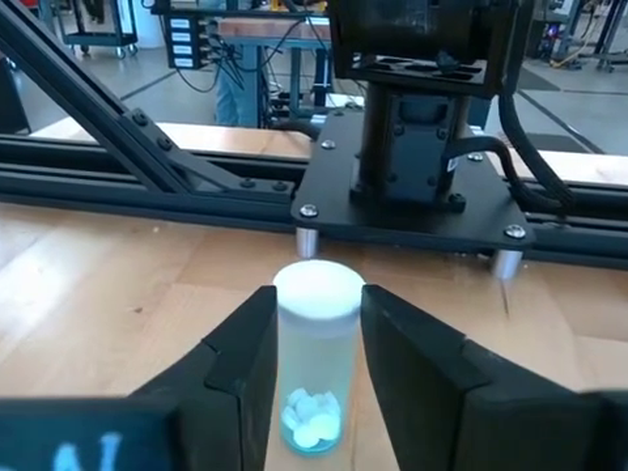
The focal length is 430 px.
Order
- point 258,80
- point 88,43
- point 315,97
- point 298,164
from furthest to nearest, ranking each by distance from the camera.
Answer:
point 88,43, point 315,97, point 258,80, point 298,164

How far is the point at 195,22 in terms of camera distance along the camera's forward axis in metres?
1.499

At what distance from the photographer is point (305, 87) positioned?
9.327 feet

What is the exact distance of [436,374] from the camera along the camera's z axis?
0.235 ft

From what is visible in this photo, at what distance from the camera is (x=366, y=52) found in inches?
8.16

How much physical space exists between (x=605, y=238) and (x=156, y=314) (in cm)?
23.4

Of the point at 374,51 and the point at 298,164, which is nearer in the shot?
the point at 374,51

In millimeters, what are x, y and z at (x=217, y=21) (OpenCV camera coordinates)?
(-344, -764, 1476)

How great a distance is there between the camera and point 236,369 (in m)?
0.062

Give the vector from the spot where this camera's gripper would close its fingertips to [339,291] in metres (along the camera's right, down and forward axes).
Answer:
(0.003, -0.003, 0.004)

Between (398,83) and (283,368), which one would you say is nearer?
(283,368)

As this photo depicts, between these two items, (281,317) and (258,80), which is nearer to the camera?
(281,317)

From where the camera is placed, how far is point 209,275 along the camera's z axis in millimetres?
216

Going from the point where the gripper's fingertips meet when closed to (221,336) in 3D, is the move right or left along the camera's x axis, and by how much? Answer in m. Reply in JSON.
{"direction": "left", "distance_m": 0.019}

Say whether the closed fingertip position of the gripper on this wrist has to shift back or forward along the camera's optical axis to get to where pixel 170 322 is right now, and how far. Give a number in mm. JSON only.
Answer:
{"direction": "forward", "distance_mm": 75}

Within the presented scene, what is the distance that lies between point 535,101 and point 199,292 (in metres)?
4.266

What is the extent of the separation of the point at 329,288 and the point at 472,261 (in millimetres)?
150

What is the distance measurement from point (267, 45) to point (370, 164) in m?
1.364

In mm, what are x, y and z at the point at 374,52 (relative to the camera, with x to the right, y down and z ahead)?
(29, -88, 205)

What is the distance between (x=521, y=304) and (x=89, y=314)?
20.4 cm

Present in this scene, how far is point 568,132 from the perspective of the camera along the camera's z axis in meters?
3.121

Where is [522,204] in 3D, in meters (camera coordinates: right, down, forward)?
(0.126, -0.019, 0.263)

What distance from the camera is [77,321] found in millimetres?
182

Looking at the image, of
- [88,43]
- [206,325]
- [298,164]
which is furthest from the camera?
[88,43]

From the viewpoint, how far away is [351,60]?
0.702ft

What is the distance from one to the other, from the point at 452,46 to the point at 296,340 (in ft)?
0.495

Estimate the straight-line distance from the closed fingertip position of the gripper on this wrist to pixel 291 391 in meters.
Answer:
0.032
